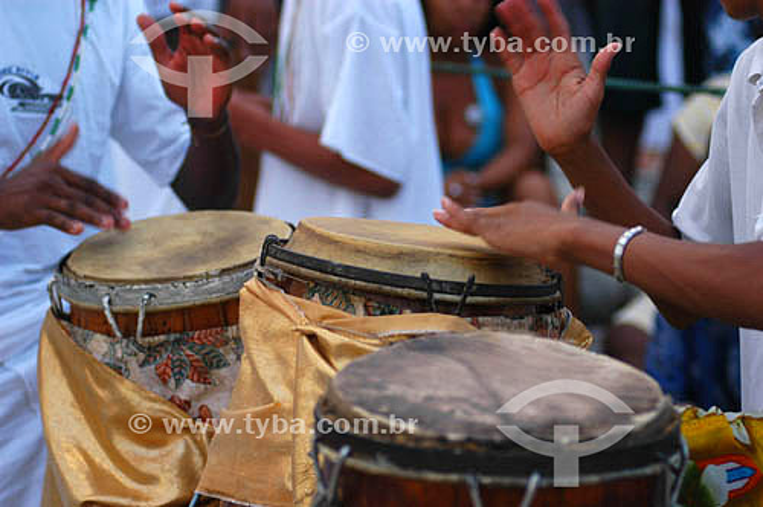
### Quick check: how far is the drum tuning lug at (142,315) from the white shirt sleeve at (370,98) (m)?
0.77 m

### Work out how long the drum head at (493,382) is. Answer in m.
0.28 m

### Which is farther out, the atabaque drum at (415,277) or the white shirt sleeve at (370,98)?
The white shirt sleeve

